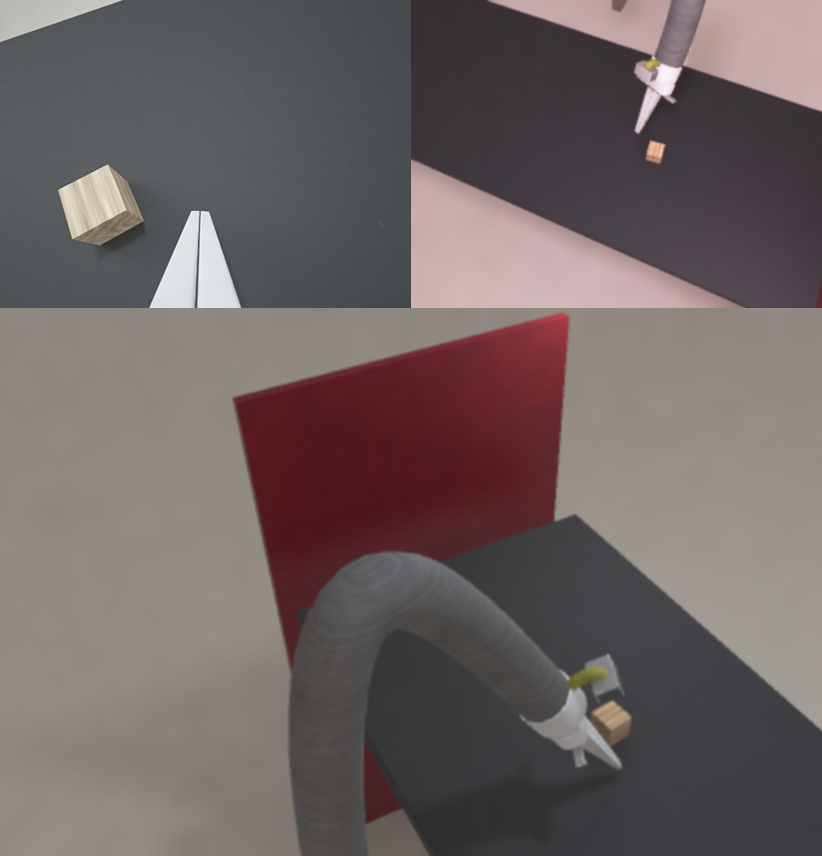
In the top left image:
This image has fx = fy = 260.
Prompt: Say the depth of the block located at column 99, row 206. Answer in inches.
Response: 6.5 inches

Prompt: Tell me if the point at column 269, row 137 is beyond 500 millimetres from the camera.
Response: No

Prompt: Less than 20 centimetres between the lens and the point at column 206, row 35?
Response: No

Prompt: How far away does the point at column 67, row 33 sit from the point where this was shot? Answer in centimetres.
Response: 29.2 centimetres

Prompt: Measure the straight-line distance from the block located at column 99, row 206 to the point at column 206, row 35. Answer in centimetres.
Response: 19.9 centimetres

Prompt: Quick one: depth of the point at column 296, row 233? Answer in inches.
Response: 7.1 inches

